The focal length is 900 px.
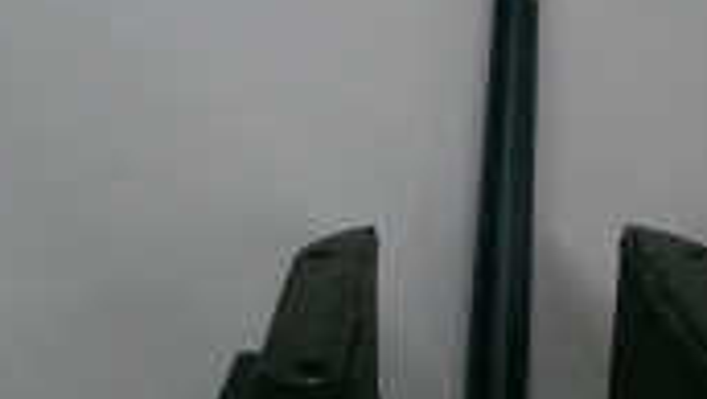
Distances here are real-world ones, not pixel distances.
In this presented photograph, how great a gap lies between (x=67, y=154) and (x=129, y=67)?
0.050ft

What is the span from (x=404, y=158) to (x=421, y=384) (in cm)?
3.2

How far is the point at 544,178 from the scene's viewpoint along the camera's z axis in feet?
0.41

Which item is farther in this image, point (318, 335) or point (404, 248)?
point (404, 248)

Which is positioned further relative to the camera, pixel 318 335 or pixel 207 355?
pixel 207 355

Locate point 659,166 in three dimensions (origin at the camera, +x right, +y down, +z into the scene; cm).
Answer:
(4.3, -0.5, 12.4)

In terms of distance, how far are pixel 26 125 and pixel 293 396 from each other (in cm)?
7.9

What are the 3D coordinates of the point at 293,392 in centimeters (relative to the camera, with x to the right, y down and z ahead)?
(-0.5, 1.5, 7.1)

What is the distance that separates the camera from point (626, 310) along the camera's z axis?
9.0 cm

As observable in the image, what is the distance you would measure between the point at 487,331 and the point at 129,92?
0.202ft

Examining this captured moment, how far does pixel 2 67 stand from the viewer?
13.5 cm

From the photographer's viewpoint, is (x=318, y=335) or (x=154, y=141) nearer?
(x=318, y=335)

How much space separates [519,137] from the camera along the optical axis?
124 mm

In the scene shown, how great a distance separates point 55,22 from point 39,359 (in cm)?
4.9

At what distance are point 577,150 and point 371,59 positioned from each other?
0.106 feet

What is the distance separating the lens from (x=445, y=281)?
122 millimetres

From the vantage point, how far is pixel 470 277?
0.401 feet

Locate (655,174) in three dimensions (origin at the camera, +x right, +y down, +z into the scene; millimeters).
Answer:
(43, -3, 124)

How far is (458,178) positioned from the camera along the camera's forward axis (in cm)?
12.6

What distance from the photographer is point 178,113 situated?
0.13 metres

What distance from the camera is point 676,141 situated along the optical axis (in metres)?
0.12
